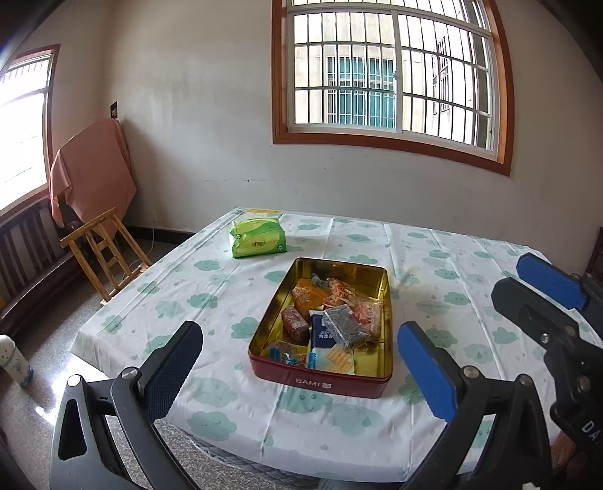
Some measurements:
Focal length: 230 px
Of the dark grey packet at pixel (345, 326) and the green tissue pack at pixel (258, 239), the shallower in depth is the dark grey packet.
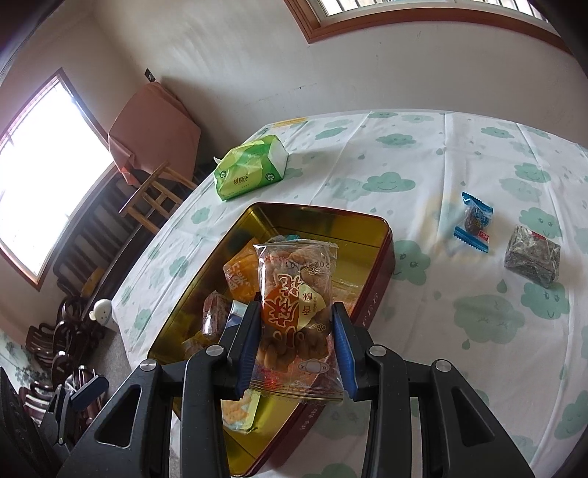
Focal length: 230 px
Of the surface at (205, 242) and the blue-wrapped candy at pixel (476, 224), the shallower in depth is the blue-wrapped candy at pixel (476, 224).
